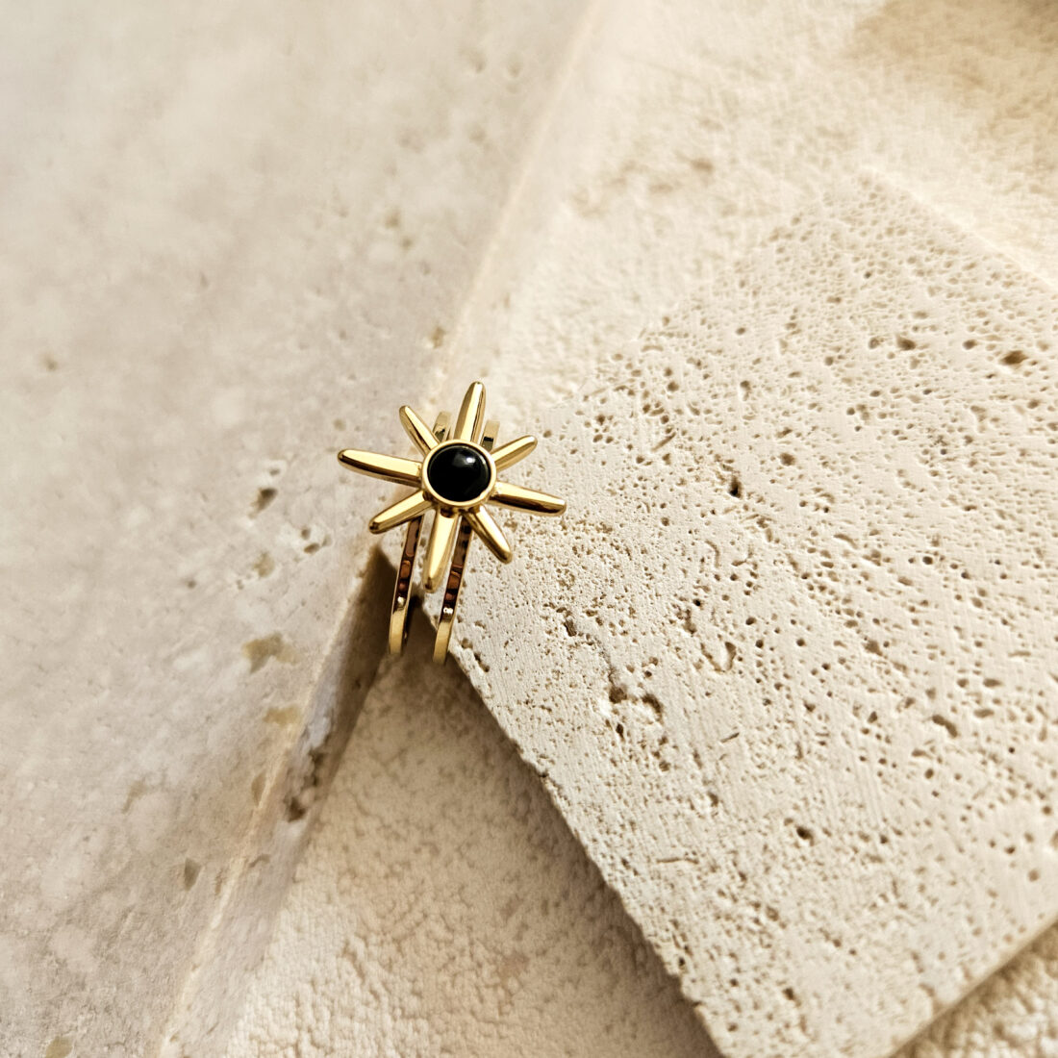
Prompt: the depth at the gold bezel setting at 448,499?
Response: 9.1 cm.

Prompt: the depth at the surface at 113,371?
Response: 11.3 cm.

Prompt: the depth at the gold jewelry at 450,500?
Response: 9.1 cm.

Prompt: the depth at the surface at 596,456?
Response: 10.6 cm.

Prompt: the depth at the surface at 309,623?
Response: 11.0 cm.

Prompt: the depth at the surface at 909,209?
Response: 10.3 cm.

